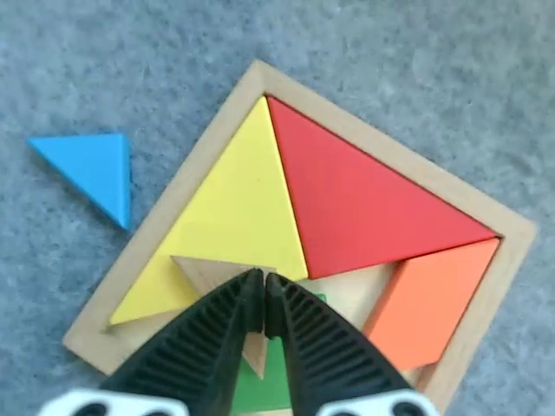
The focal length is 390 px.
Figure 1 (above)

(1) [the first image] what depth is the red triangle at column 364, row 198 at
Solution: 5.5 in.
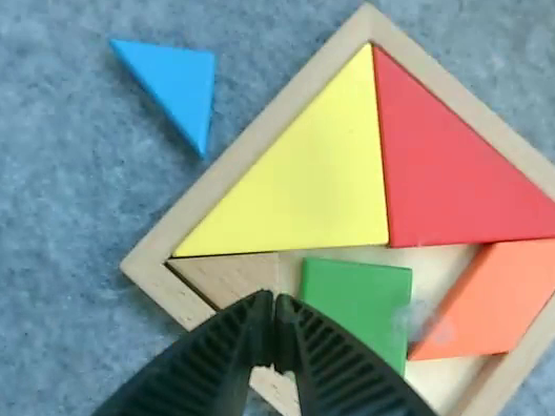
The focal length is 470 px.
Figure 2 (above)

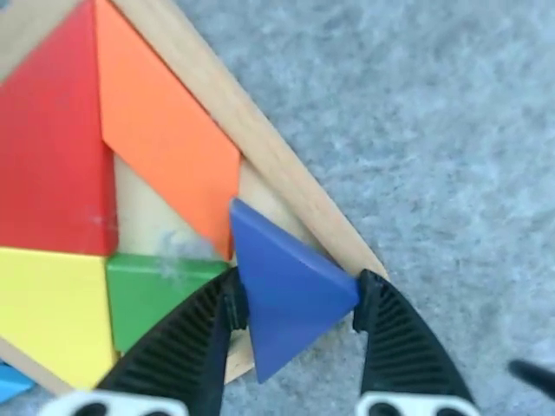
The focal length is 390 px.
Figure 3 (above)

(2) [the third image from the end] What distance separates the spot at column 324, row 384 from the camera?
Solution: 3.2 in.
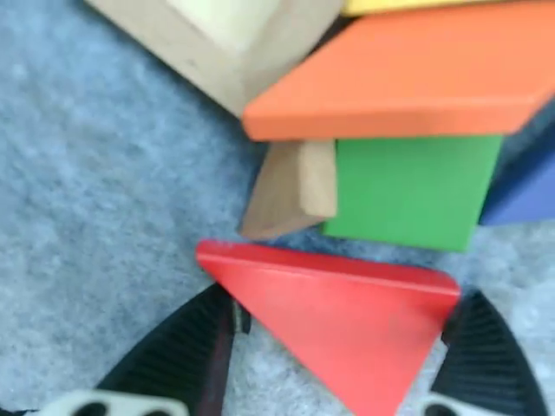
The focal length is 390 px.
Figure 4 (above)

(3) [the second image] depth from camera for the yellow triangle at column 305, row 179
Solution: 6.0 in.
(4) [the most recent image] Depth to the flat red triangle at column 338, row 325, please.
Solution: 4.3 in.
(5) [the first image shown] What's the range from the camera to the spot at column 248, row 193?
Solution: 5.4 in.
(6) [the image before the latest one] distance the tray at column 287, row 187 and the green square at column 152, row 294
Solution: 2.2 in.
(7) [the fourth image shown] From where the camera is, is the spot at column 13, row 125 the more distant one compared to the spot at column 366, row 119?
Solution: Yes.
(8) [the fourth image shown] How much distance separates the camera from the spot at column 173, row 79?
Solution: 3.4 in.
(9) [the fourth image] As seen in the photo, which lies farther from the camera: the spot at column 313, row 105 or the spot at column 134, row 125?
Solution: The spot at column 134, row 125.
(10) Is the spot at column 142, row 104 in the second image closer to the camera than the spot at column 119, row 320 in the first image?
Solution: No.
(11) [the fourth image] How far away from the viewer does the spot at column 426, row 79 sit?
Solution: 2.3 in.
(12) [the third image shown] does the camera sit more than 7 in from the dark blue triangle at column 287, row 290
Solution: No.
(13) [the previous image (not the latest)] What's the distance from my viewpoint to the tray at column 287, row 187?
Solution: 4.3 in.
